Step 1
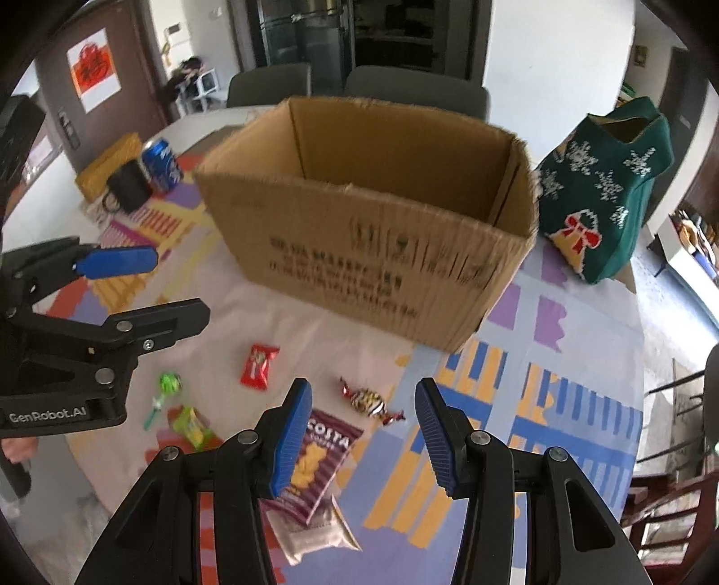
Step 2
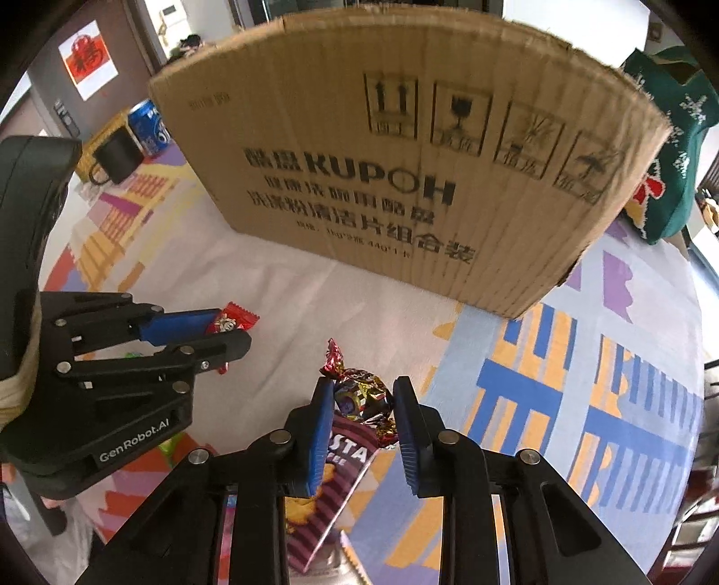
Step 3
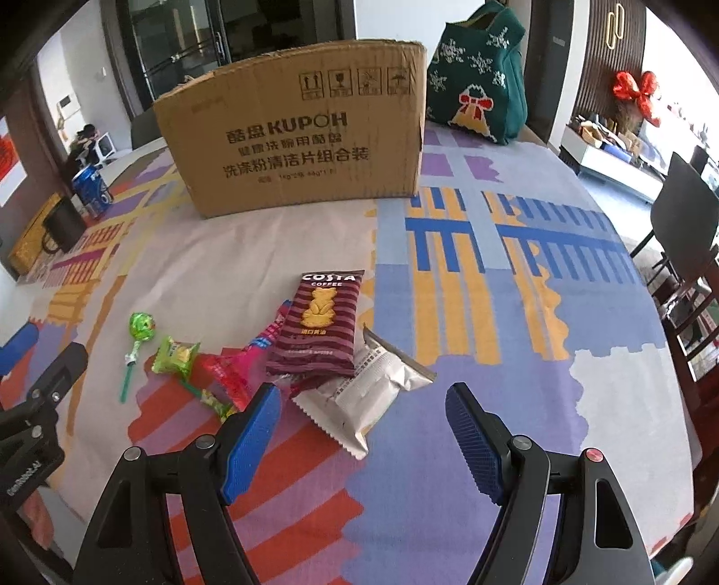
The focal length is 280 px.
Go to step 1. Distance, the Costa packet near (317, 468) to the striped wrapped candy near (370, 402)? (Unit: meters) 0.065 m.
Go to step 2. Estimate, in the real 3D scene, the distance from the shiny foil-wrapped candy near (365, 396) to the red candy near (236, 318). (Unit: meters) 0.093 m.
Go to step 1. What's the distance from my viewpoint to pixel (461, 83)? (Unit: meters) 0.438 m.
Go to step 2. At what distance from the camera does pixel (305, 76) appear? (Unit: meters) 0.065 m.
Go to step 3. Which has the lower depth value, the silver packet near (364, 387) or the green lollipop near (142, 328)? The silver packet.
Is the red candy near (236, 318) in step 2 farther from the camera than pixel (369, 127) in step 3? No.
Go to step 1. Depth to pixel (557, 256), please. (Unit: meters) 0.293 m.
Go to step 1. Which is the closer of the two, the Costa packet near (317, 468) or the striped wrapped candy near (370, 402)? The Costa packet.
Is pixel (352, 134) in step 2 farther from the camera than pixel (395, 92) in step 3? No.
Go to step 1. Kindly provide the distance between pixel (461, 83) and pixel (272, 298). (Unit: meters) 0.610 m.
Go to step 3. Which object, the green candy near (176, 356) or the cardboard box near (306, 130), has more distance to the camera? The cardboard box.
